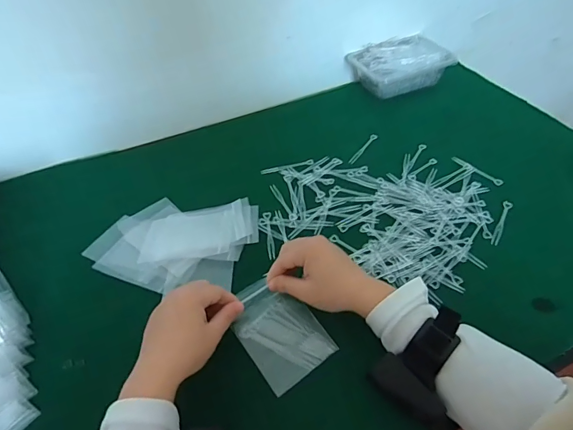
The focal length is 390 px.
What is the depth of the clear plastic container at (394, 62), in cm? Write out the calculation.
Opposite edges: (355, 79), (450, 51)
Physical size ~ 19.2 cm
Apparent size = sqrt((450 - 355)**2 + (79 - 51)**2) = 99 px
Distance = focal length * physical size / apparent size = 390 * 19.2 / 99 = 75.6 cm
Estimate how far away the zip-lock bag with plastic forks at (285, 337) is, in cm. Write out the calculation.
Opposite edges: (244, 289), (309, 373)
Physical size ~ 11.6 cm
Apparent size = sqrt((309 - 244)**2 + (373 - 289)**2) = 106 px
Distance = focal length * physical size / apparent size = 390 * 11.6 / 106 = 42.7 cm
